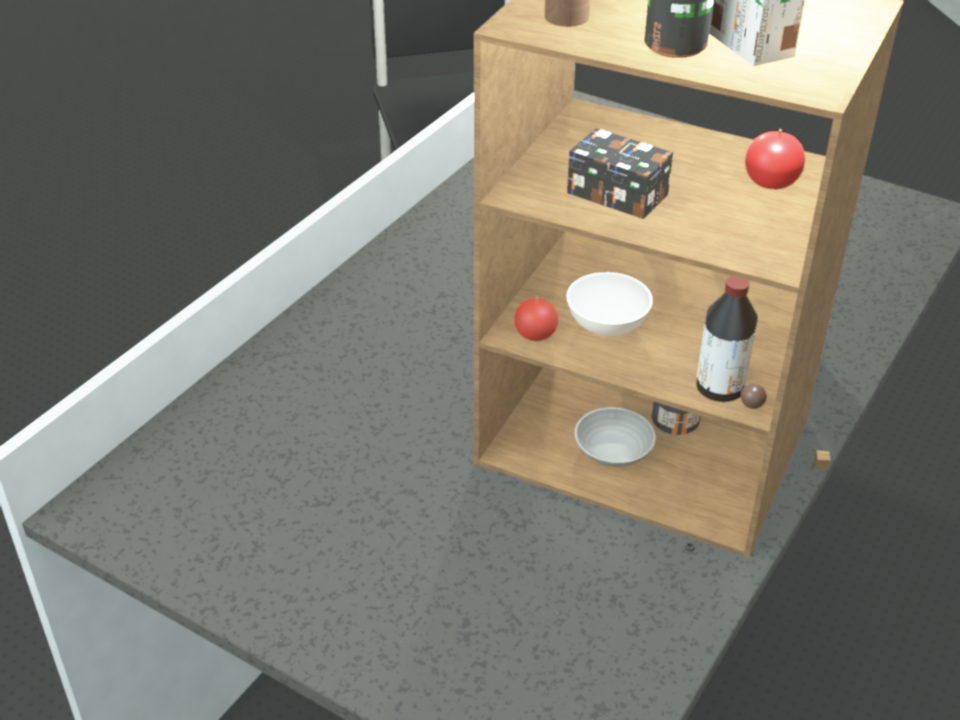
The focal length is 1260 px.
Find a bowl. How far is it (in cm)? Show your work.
Location: (609, 303)
Edge pixels: (568, 304), (651, 304)
Apparent size = 651 - 568 = 83 px
Actual size ≈ 11.9 cm
Depth = focal length · actual size / apparent size = 1260 · 11.9 / 83 = 180.7 cm
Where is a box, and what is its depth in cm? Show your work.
Location: (619, 173)
Edge pixels: (569, 157), (668, 189)
Apparent size = √((668 - 569)² + (189 - 157)²) = 104 px
Actual size ≈ 13.5 cm
Depth = focal length · actual size / apparent size = 1260 · 13.5 / 104 = 163.6 cm
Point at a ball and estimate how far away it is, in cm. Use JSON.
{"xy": [753, 396], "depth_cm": 165.7}
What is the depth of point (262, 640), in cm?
168.3
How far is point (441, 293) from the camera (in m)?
2.279
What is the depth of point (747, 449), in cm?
195.7
